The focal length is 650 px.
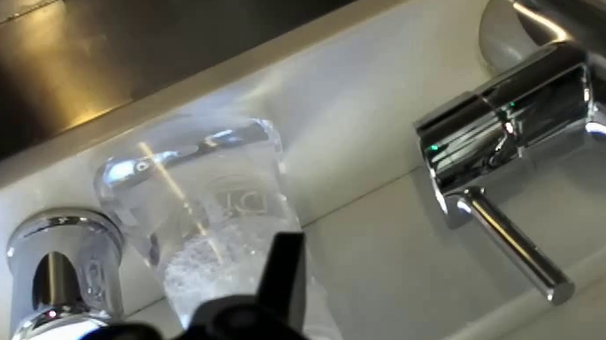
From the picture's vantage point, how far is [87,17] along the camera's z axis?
395 mm

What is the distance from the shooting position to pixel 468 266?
302 mm

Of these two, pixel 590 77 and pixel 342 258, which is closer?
pixel 590 77

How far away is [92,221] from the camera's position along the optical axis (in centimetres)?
29.0

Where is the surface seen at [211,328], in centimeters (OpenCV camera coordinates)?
(-1.6, 2.8, 11.4)

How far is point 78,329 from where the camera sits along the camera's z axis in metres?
0.253

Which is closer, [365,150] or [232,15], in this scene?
[365,150]

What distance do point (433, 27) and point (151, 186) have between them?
150 mm

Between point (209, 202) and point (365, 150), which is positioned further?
point (365, 150)

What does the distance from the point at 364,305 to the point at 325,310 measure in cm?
8.9

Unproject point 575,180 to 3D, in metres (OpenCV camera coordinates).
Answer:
(0.138, 0.005, 0.318)

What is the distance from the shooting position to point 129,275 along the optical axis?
1.015ft

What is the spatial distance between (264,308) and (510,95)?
0.574 feet

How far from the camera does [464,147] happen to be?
0.253 metres

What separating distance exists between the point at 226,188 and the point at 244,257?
0.127ft

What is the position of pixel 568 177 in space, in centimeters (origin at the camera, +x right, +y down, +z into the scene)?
(13.5, 0.4, 32.0)

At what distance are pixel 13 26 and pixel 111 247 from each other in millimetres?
182

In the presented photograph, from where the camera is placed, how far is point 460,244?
1.023ft

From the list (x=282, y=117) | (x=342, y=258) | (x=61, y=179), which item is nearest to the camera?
(x=61, y=179)

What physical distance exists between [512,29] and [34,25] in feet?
0.895

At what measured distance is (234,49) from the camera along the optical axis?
341mm

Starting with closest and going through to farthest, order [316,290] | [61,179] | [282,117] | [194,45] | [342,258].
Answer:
[316,290] → [61,179] → [282,117] → [342,258] → [194,45]

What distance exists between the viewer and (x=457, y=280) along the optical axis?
29.9cm
